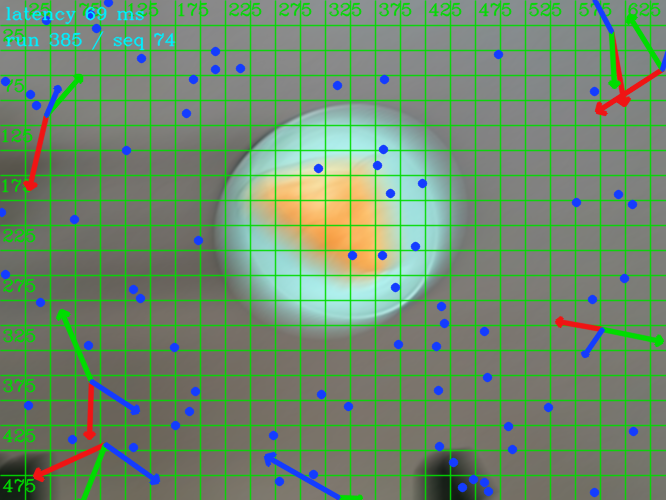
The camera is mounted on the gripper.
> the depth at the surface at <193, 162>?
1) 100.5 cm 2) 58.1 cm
2
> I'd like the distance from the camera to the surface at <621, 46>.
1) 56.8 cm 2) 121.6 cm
1
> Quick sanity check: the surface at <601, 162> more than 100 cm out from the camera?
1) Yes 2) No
2
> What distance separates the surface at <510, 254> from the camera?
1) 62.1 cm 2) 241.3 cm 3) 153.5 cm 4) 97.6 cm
1
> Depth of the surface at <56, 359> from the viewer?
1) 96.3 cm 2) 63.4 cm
2
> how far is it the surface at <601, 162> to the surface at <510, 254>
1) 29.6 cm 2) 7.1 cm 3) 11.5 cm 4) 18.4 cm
3
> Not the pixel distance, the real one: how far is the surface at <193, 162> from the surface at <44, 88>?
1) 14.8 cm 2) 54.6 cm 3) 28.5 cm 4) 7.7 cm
1
